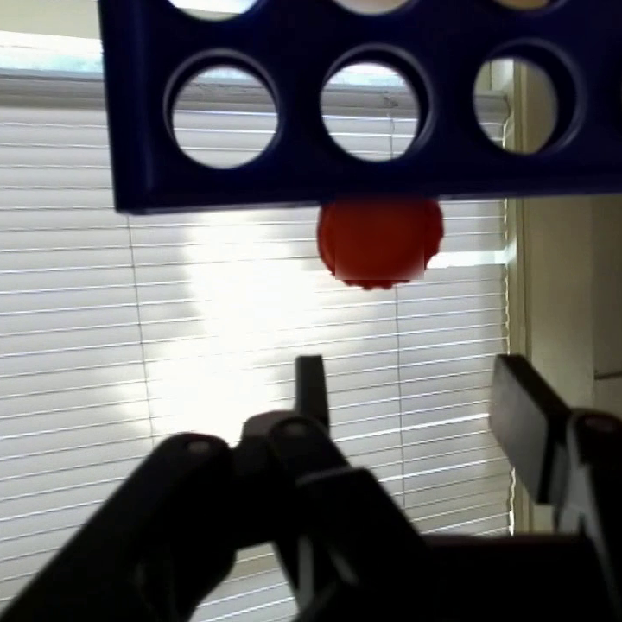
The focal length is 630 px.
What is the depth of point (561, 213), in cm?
83.0
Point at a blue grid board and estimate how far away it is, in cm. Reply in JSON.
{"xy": [292, 40], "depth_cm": 13.8}
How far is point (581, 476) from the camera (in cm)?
10.3
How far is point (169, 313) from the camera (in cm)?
71.8
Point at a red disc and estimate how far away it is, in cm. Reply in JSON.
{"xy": [381, 234], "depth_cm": 14.8}
